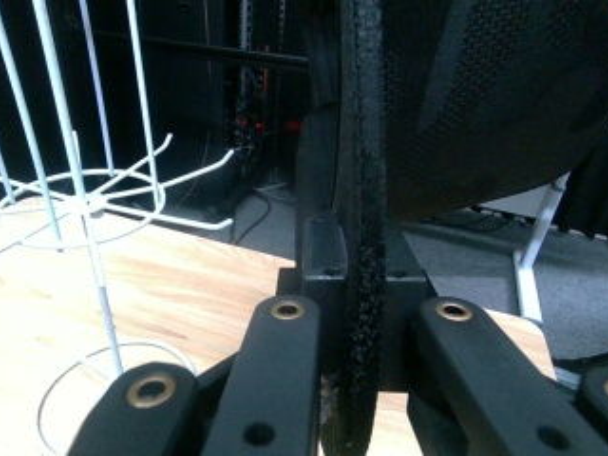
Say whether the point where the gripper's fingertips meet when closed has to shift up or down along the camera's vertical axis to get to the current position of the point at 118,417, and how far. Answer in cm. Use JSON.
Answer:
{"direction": "down", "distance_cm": 1.8}

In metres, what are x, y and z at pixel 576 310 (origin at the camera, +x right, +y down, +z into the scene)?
(1.022, 0.310, 1.535)

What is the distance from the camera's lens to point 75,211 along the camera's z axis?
0.263 metres

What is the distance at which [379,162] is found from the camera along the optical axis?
0.066 m

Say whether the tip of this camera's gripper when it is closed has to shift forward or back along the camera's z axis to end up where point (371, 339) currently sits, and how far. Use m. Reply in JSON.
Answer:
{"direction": "back", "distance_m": 0.040}

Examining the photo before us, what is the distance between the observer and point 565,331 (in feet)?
4.690

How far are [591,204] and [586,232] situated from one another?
151mm

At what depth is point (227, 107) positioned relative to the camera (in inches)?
70.00

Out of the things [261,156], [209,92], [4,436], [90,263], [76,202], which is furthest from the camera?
[261,156]

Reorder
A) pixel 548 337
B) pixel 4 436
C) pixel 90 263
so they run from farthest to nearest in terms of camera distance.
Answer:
pixel 548 337, pixel 90 263, pixel 4 436

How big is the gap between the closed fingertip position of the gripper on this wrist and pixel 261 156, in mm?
2125

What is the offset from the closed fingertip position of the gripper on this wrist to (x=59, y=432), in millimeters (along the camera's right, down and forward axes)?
(-212, 164, 230)

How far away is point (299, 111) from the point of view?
2223mm

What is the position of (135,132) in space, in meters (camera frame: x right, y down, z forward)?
(-0.683, -0.390, 1.675)

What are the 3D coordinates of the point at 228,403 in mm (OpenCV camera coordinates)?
(-10, 23, 53)

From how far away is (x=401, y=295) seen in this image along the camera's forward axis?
0.262ft

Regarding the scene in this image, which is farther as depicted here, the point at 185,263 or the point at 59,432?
the point at 185,263

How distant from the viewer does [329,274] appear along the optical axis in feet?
0.269

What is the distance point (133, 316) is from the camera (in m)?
0.468

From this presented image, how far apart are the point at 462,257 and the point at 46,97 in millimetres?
1695

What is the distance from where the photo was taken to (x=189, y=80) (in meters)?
1.604

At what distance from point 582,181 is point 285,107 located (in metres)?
1.518

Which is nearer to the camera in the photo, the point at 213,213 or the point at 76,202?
the point at 76,202

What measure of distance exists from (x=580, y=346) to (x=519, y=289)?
0.918ft

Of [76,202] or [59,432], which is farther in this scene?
[59,432]

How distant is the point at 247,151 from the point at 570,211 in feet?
5.381

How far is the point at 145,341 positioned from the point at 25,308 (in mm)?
152
